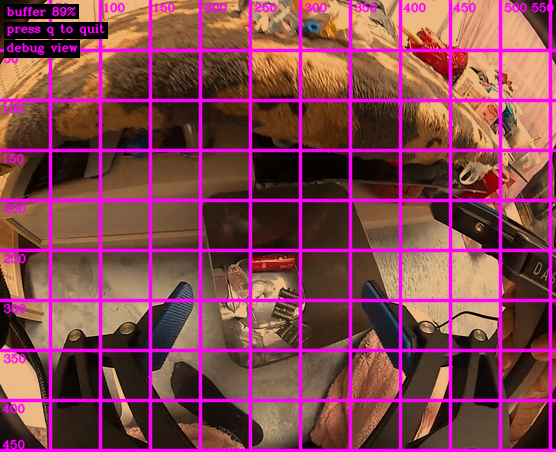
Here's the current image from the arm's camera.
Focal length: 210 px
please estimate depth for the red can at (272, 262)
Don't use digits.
Forty-three centimetres
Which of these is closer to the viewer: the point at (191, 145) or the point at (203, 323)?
The point at (191, 145)
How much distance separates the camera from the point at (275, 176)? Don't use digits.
Twenty-nine centimetres
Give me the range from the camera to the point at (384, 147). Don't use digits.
Twenty centimetres
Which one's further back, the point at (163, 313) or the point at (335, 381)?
The point at (335, 381)
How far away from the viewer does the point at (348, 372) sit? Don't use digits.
Thirty-five centimetres
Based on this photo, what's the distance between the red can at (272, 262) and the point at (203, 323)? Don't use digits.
Nineteen centimetres
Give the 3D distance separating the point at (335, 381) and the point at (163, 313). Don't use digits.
Forty-five centimetres
